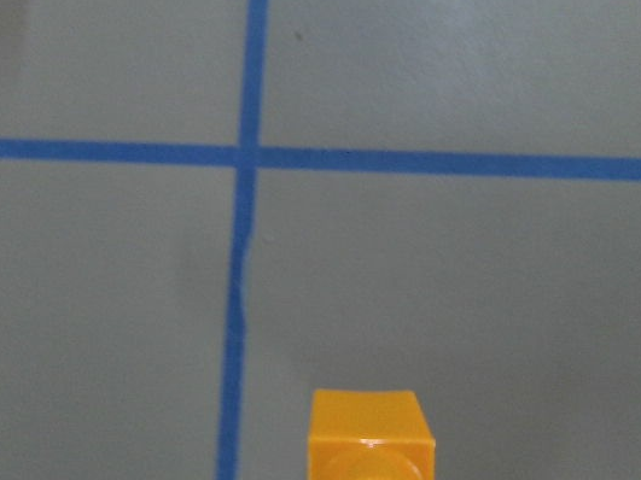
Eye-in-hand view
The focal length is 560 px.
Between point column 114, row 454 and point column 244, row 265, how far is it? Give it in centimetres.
10.8
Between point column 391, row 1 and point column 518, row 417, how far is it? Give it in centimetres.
19.9
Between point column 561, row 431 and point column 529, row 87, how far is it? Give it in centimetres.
15.2
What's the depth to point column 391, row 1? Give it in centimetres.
26.5
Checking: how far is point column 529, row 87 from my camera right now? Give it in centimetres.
25.2
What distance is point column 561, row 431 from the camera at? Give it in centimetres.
23.8
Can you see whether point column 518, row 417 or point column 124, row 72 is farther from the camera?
point column 124, row 72
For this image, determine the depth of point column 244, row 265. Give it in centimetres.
26.4
